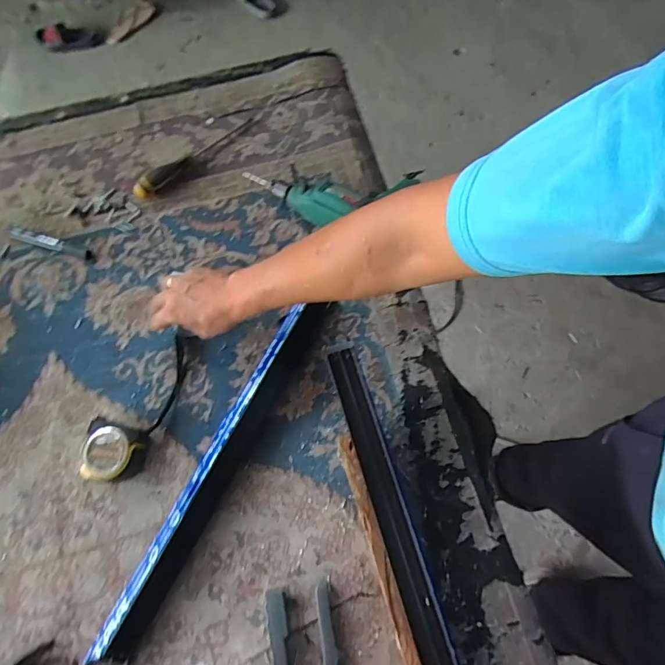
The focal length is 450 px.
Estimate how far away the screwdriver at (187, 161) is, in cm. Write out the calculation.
Edges: (135, 196), (256, 115)
Real span across the view ~ 23.3 cm
Span in the image = sqrt((256 - 135)**2 + (196 - 115)**2) = 146 px
Depth = focal length * real span / span in the image = 450 * 23.3 / 146 = 71.8 cm
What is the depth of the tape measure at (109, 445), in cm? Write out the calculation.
Edges: (114, 422), (97, 481)
Real span across the view ~ 7.9 cm
Span in the image = sqrt((114 - 97)**2 + (481 - 422)**2) = 61 px
Depth = focal length * real span / span in the image = 450 * 7.9 / 61 = 58.3 cm
